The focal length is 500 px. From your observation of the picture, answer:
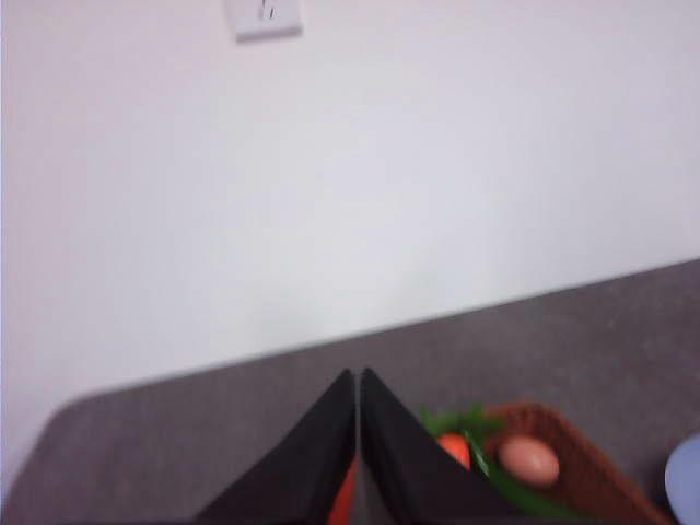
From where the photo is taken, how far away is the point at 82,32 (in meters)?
0.589

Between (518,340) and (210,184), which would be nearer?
(210,184)

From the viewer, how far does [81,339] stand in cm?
70.6

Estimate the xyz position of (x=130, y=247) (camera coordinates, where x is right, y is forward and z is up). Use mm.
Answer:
(-310, 680, 21)

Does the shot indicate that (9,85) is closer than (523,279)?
Yes

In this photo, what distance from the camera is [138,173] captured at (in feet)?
2.141

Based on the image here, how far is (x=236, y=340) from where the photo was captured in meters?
0.771

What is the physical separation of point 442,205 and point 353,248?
0.507 ft

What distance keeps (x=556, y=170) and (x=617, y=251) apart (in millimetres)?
217

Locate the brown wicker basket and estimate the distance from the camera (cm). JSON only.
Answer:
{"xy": [580, 470], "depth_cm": 47.1}

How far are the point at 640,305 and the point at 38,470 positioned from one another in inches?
35.35

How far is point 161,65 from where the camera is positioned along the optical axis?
0.619 meters

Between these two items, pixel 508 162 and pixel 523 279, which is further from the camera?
pixel 523 279

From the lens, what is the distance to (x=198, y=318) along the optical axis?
740 mm

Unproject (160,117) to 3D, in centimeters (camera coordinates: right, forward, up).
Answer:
(-25.3, 63.7, 18.6)

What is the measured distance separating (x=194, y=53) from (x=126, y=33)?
7.9 cm

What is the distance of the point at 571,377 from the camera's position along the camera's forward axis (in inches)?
26.23

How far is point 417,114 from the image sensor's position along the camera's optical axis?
713 millimetres

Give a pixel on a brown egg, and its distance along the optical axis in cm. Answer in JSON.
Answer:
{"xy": [529, 459], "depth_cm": 48.3}
